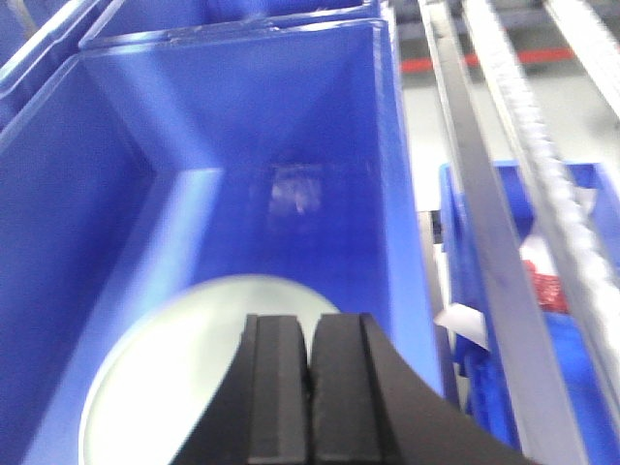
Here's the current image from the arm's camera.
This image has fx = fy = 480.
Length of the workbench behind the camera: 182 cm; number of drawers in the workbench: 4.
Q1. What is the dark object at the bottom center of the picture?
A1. It looks like the black fingers of the gripper.

Q2. What distance is point (391, 291) from the camera at (inches)? A rough figure will do. Answer in JSON.
A2. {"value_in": 10}

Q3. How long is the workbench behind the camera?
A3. 182 cm

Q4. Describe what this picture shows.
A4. A black gripper reaches over a pale round object inside a blue container, with metal rails and another blue container holding red and white items to the right.

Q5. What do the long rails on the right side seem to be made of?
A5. Shiny metal, likely steel.

